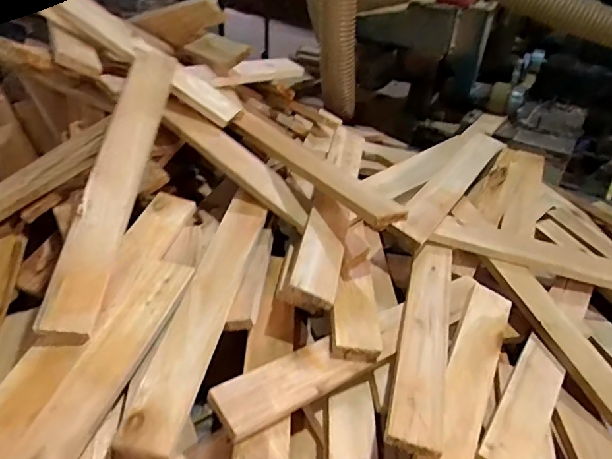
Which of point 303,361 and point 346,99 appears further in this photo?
point 346,99

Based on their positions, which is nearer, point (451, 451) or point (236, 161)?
point (451, 451)

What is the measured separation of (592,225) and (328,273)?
0.868 m

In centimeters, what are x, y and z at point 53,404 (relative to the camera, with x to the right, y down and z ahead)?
(-30.4, 21.1, 60.2)

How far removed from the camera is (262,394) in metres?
0.644

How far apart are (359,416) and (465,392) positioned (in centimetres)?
16.5

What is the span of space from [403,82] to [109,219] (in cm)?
175.1

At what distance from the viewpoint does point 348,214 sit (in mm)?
857

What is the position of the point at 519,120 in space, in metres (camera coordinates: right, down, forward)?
(0.807, -0.413, 1.889)

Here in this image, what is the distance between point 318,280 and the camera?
29.10 inches

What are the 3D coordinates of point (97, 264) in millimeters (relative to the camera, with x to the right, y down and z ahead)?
(-293, 49, 702)

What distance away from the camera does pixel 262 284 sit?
2.618ft

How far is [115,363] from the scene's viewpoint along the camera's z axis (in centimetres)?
65.0

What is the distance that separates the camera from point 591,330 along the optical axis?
1.000 metres

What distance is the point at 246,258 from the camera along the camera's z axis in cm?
81.3

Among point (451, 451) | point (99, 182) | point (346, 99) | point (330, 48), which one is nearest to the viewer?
point (451, 451)

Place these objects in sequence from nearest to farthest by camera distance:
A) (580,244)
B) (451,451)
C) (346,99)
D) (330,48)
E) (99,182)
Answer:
(451,451) < (99,182) < (580,244) < (330,48) < (346,99)

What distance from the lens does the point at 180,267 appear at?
0.772 meters

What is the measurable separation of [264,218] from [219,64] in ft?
1.457

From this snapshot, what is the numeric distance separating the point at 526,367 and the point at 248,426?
0.460 meters

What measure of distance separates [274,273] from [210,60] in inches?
22.22

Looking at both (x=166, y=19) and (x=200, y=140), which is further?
(x=166, y=19)

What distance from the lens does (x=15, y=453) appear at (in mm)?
555
